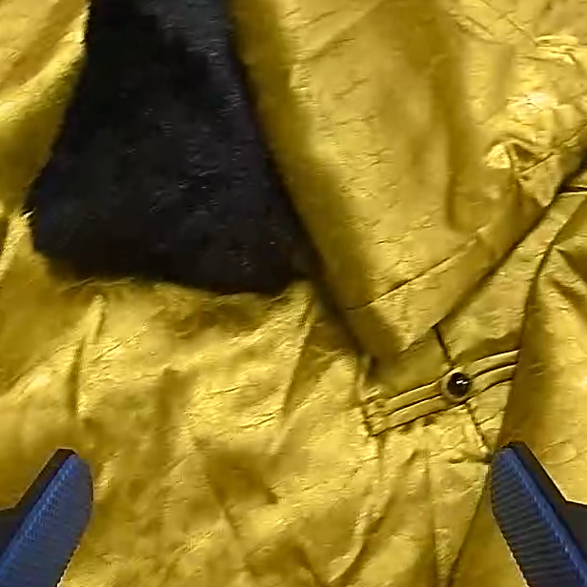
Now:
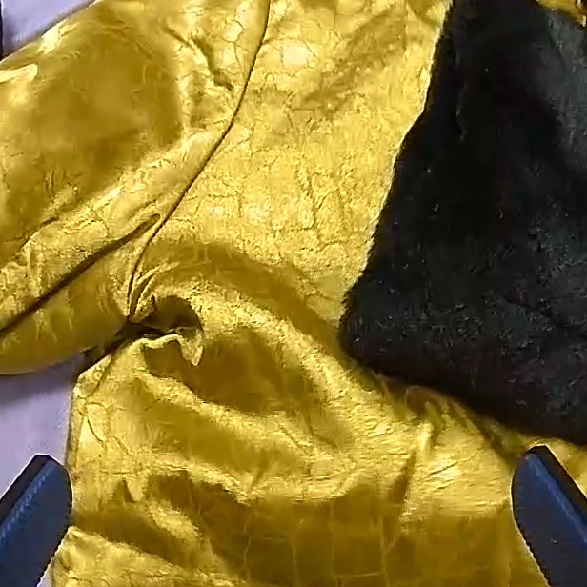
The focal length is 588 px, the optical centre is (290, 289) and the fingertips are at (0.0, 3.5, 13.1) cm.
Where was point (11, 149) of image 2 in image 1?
out of view
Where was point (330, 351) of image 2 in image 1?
[34, 275]
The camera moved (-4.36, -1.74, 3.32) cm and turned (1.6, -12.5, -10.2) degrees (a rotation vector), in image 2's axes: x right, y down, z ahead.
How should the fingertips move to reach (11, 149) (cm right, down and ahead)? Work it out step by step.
In image 1: out of view, so can't triangulate
Depth ≈ 18.5 cm
Right of the camera ≈ -9.8 cm
Down from the camera ≈ -4.9 cm
Offset = (right, down, depth) - fingertips = (-9.8, -4.9, 18.5) - (0.0, 3.5, 13.1) = (-9.8, -8.4, 5.4) cm
Between the fingers? no
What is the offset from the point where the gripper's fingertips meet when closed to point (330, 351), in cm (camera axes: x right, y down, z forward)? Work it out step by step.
In image 1: (34, 275)
Lens distortion: too large to triangulate
Depth ≈ 18.0 cm
Right of the camera = (x - centre x) * depth / focal length = (330 - 290) * 18.0 / 588 = 1.2 cm
Down from the camera = (y - centre y) * depth / focal length = (351 - 289) * 18.0 / 588 = 1.9 cm
Offset = (right, down, depth) - fingertips = (1.2, 1.9, 18.0) - (0.0, 3.5, 13.1) = (1.2, -1.6, 4.9) cm
Between the fingers? no
